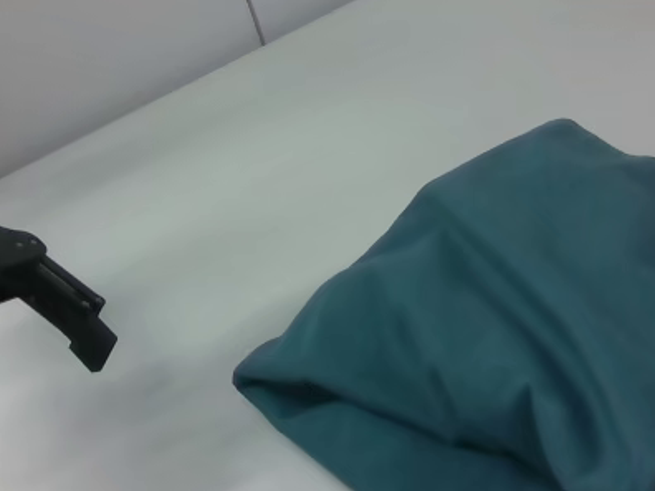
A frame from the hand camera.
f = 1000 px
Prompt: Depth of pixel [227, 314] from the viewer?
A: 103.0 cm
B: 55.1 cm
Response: B

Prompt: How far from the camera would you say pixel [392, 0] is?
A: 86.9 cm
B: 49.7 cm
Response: A

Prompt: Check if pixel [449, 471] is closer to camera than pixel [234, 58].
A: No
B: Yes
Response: B

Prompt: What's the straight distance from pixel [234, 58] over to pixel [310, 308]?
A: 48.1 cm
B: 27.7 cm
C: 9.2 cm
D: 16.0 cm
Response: A

